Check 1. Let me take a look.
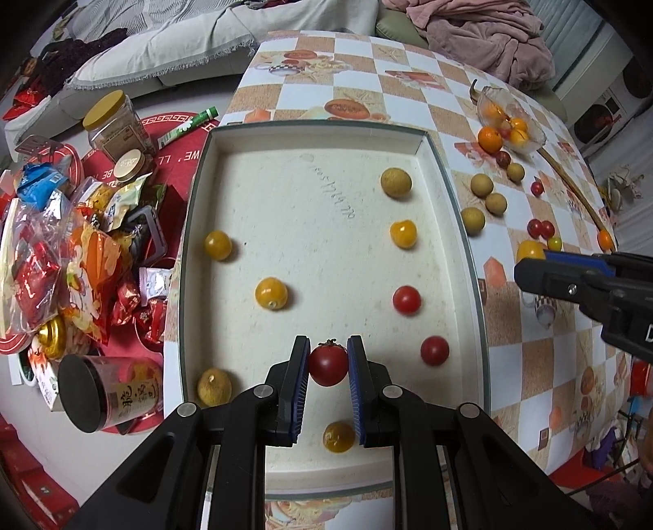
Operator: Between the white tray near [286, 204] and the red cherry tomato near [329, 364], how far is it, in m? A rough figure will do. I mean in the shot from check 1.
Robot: 0.14 m
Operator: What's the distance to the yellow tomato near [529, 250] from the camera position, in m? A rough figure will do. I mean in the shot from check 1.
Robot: 0.11 m
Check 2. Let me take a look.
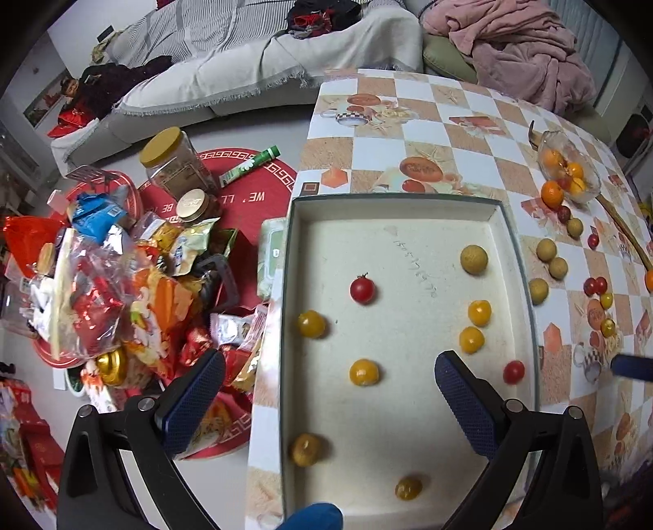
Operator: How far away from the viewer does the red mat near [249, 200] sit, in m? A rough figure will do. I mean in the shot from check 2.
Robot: 0.51 m
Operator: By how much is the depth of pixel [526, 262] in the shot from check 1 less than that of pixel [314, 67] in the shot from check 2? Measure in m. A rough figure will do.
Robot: 0.62 m
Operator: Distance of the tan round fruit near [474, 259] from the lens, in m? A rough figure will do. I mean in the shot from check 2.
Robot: 0.19 m
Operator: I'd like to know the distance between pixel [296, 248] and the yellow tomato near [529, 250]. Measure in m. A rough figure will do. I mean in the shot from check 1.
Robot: 0.16 m
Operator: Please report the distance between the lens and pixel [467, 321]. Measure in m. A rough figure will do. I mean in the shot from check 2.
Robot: 0.19 m
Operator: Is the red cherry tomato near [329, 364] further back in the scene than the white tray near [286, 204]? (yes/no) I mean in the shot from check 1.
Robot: no
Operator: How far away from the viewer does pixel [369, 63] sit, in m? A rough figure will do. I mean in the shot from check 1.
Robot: 0.29 m
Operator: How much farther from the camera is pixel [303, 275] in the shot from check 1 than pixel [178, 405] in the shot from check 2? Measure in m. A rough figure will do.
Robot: 0.12 m
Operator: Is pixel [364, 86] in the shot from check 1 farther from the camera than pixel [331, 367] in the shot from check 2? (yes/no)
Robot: yes
